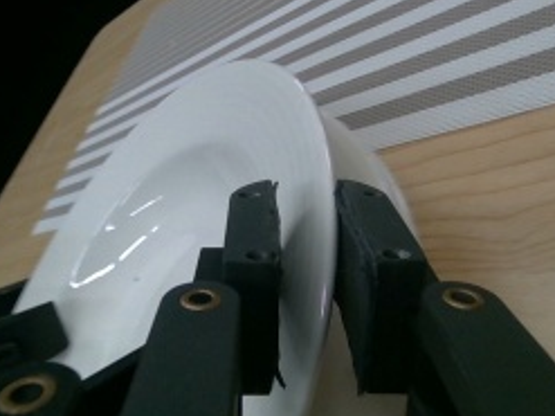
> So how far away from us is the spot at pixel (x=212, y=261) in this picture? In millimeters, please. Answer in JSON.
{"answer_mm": 86}
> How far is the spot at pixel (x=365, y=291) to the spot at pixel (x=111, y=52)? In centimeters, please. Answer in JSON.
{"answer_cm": 61.5}
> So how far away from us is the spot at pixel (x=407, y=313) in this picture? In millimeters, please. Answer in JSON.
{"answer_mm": 74}
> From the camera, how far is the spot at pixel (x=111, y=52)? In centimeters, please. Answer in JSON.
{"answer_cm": 60.8}
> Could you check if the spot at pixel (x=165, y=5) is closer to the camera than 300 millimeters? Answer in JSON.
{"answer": false}
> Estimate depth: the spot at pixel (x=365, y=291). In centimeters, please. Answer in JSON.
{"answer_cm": 7.5}
